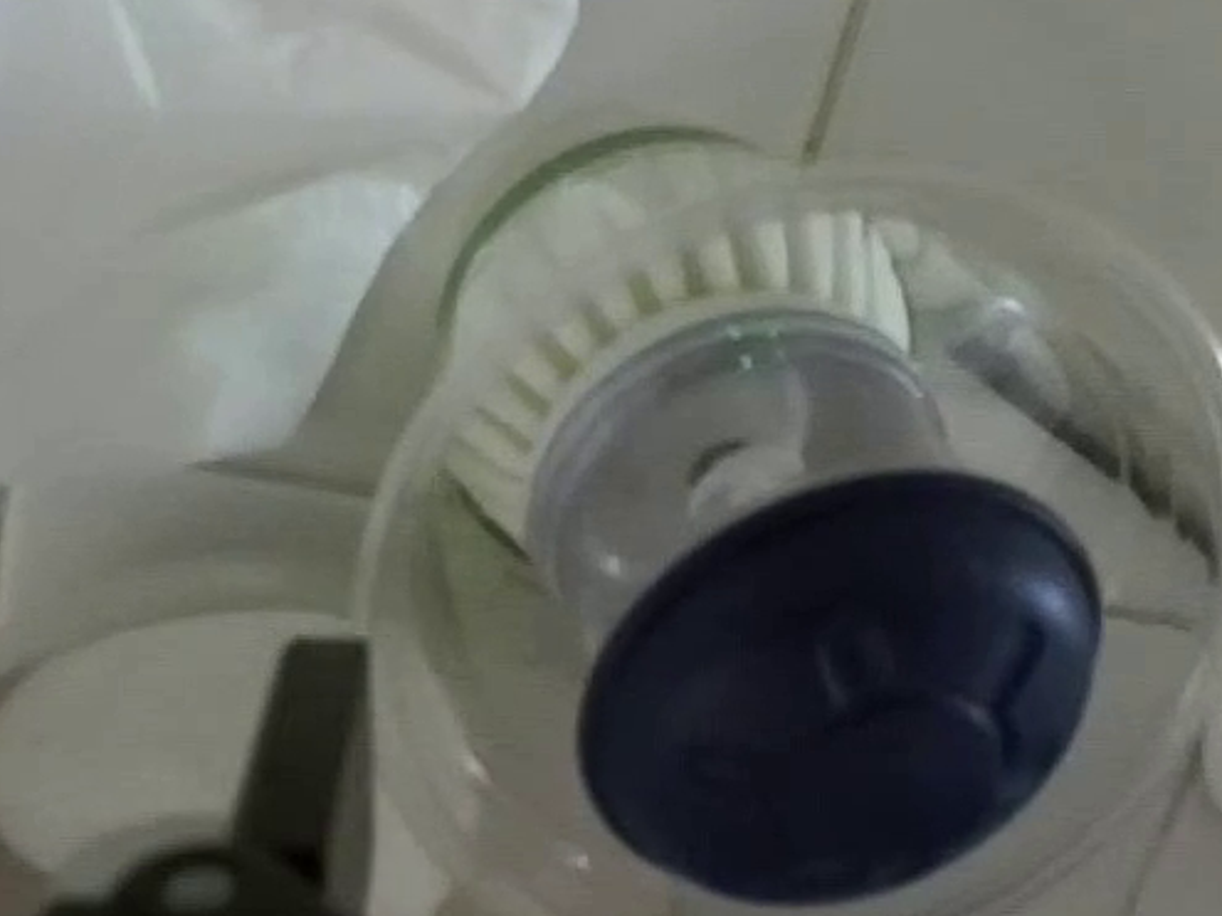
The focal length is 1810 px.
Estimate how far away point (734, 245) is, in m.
0.215
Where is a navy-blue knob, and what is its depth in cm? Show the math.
Location: (847, 665)
Endpoints: (600, 813), (1091, 567)
Size in the image = √((1091 − 600)² + (813 − 567)²) = 549 px
True size ≈ 5.8 cm
Distance = focal length × true size ÷ size in the image = 1810 × 5.8 ÷ 549 = 19.1 cm
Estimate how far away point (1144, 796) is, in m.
0.341
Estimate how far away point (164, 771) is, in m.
0.289
